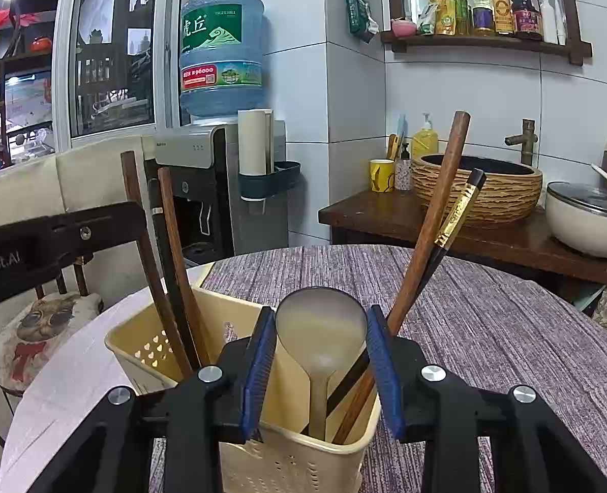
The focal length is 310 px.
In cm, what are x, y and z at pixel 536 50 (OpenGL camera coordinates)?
(72.8, 61.8, -63.2)

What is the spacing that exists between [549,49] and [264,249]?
3.710 feet

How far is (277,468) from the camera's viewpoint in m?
0.118

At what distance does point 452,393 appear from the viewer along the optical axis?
67 mm

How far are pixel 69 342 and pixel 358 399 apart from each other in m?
0.411

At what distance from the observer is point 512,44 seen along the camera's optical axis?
2.180 ft

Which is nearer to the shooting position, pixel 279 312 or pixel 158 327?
pixel 279 312

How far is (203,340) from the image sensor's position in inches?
7.77

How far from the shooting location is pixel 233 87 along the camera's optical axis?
29.88 inches

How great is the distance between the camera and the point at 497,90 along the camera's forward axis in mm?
799

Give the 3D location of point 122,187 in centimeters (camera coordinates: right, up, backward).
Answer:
(-56.9, 17.9, -85.1)

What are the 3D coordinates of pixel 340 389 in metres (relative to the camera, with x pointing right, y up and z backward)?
(0.018, -0.072, -0.145)

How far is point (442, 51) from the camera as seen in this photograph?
86.3cm

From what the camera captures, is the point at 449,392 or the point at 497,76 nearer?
the point at 449,392

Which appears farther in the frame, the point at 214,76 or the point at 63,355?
the point at 214,76

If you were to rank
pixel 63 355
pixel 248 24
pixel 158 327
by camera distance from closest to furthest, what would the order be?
pixel 158 327 → pixel 63 355 → pixel 248 24

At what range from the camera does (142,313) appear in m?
0.165

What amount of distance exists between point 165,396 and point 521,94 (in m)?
1.146

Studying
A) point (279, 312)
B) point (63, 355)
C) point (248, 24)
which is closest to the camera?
point (279, 312)

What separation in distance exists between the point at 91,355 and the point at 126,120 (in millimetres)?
832

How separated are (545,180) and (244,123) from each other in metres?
0.958

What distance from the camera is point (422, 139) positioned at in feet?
3.189

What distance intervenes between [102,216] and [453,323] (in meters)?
0.396
